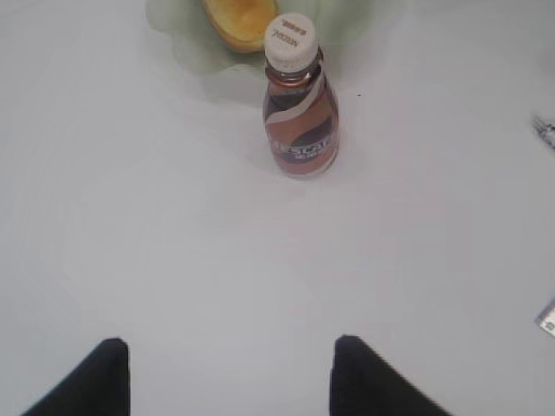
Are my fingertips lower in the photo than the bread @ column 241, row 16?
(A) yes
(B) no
(A) yes
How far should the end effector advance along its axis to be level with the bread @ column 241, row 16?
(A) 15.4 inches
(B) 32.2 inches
(A) 15.4 inches
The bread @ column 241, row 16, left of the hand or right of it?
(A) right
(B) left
(A) right
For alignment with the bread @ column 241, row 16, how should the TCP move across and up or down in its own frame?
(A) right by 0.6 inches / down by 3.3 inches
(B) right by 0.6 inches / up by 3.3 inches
(B) right by 0.6 inches / up by 3.3 inches
